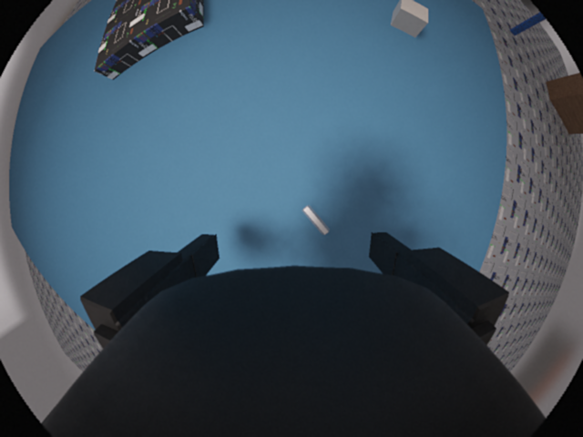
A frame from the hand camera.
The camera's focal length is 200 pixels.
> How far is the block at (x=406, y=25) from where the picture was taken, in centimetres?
12.5 centimetres
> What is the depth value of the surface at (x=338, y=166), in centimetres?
17.4 centimetres
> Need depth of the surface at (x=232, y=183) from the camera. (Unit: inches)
7.1 inches
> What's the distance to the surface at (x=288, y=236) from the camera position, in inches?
7.4 inches
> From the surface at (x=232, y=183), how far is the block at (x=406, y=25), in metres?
0.271 metres
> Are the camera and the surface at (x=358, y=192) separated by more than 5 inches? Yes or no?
yes
